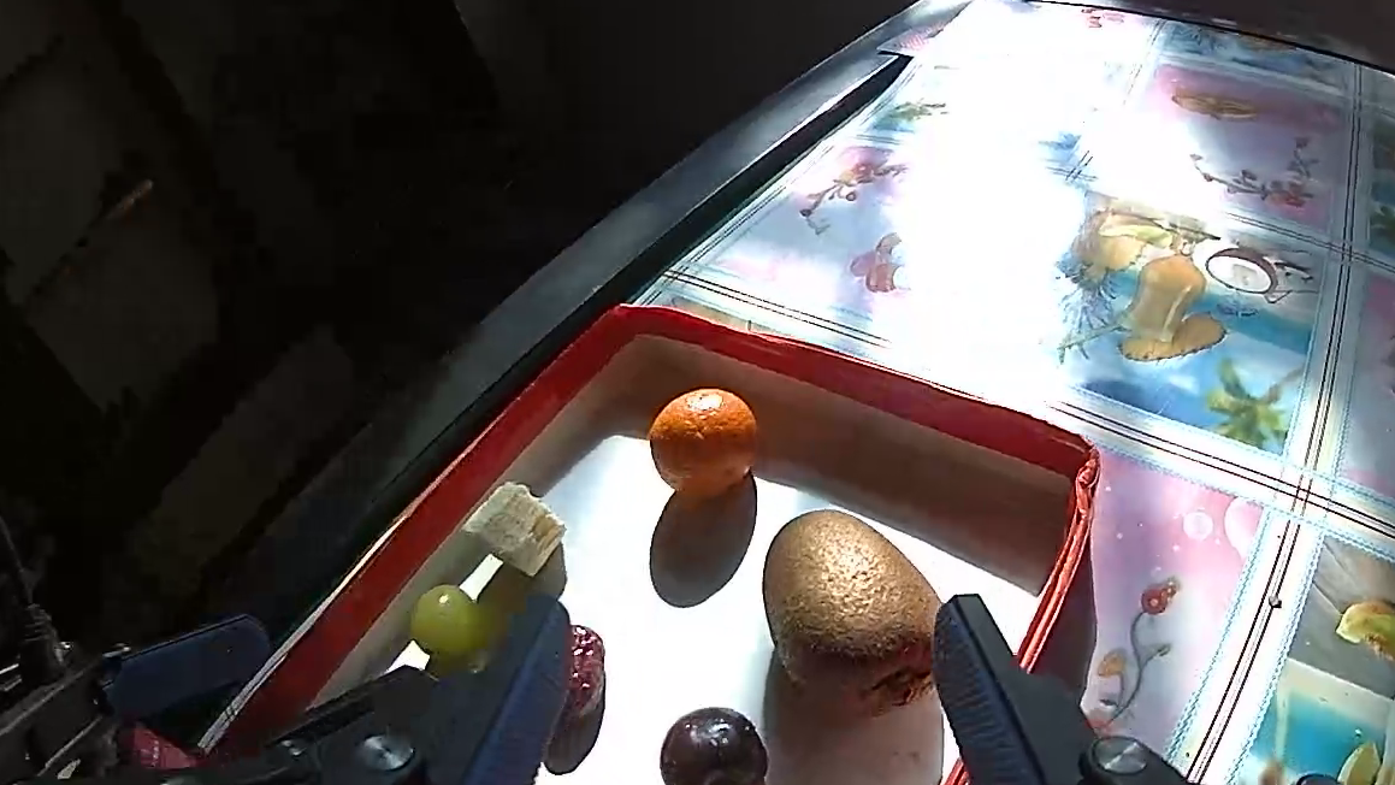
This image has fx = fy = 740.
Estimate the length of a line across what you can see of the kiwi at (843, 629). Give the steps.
Real size ≈ 4.2 cm
Opposite edges: (815, 690), (885, 538)
Apparent size = √((885 − 815)² + (690 − 538)²) = 167 px
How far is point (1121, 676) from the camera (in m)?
0.18
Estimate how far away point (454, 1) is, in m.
1.44
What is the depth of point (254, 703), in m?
0.21
